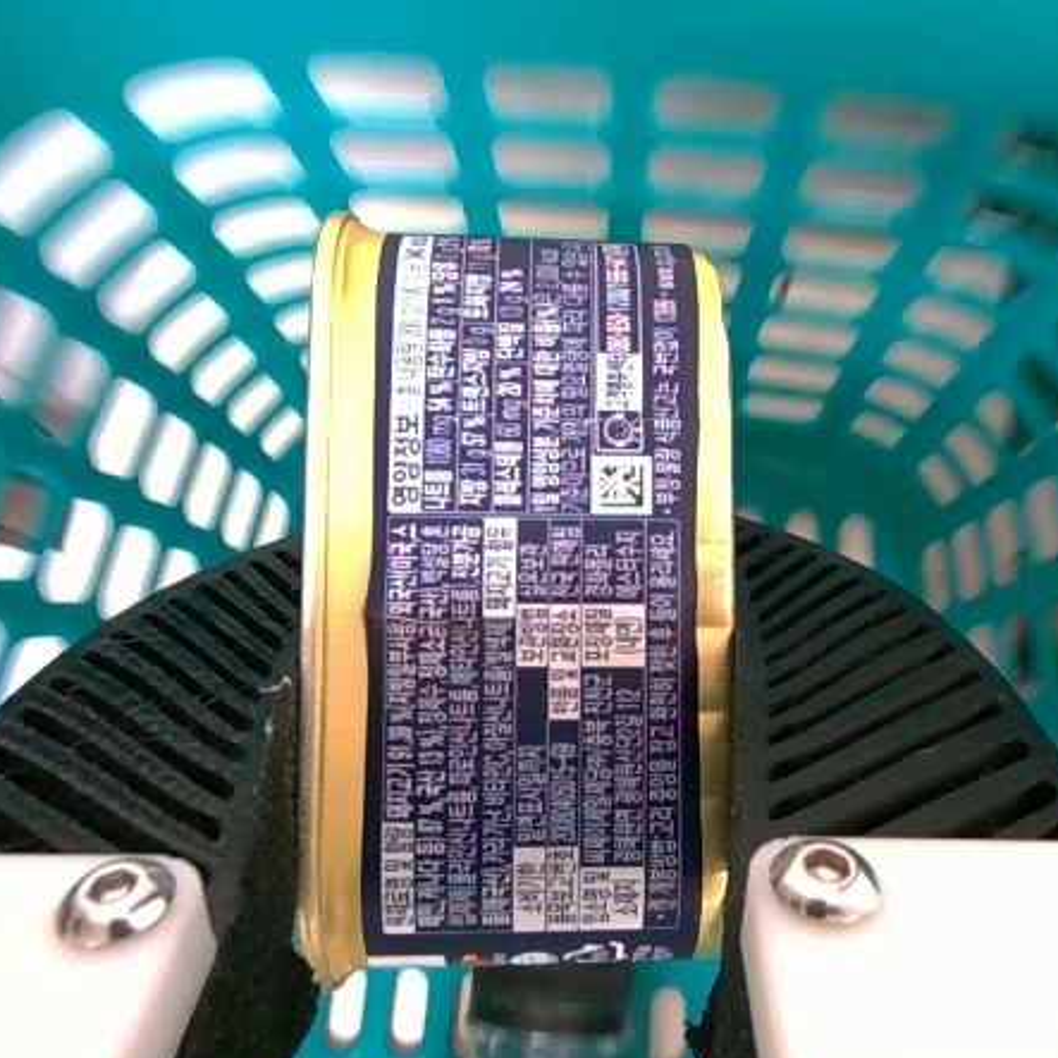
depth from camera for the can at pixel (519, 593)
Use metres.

0.105

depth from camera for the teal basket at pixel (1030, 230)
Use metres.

0.204

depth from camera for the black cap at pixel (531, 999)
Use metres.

0.224

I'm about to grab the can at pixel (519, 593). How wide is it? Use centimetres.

4.8

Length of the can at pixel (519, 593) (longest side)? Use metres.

0.083

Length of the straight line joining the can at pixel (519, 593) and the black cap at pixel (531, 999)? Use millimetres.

159

